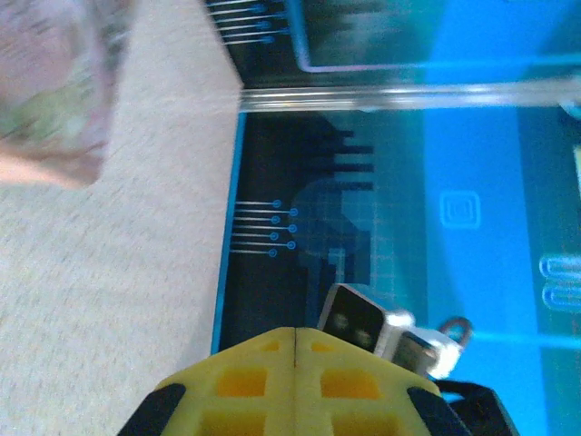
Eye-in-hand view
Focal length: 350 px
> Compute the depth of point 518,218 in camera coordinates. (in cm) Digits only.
69.5
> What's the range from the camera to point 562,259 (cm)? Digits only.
66.1
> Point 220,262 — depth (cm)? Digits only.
70.5
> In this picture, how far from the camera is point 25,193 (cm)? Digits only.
27.7
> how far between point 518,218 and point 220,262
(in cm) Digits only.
60.0
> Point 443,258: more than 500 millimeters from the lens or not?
yes
